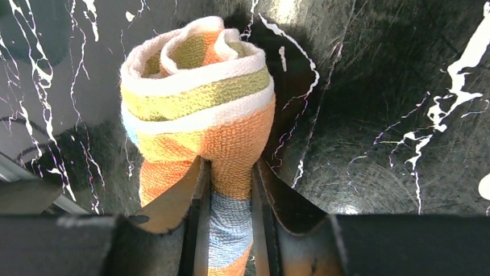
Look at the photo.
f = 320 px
Camera distance of the towel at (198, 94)? Round it.
Roughly 11cm from the viewpoint.
quick check: the towel left or right of the tool tip
Easy: left.
